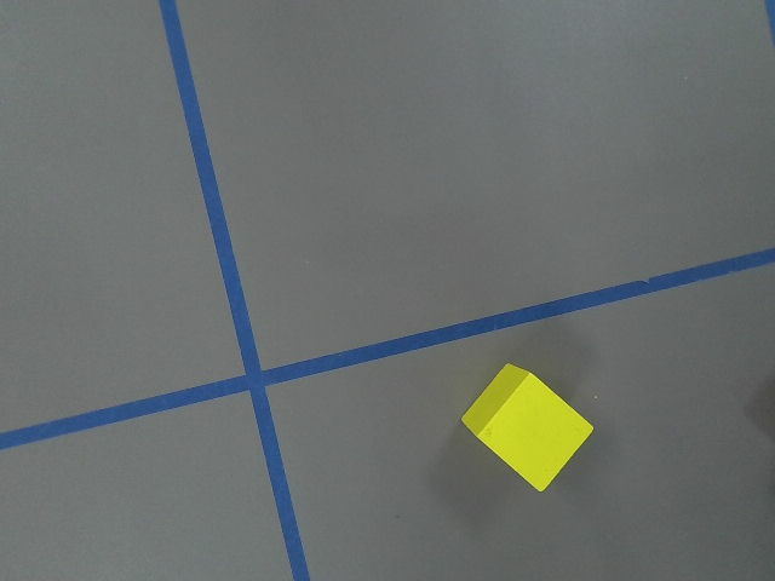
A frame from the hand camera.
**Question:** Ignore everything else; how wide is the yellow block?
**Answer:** 6.5 cm.

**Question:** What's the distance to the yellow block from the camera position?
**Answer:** 32.3 cm.

